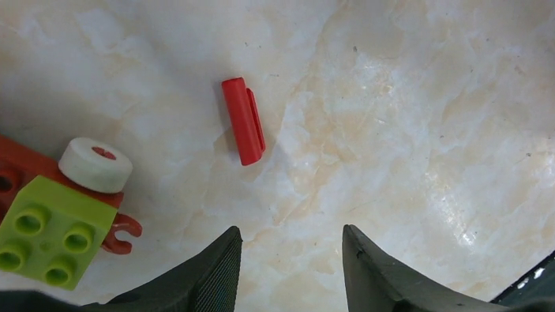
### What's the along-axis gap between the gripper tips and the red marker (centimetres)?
5.7 centimeters

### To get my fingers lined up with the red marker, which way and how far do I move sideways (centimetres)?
Left 2.5 centimeters

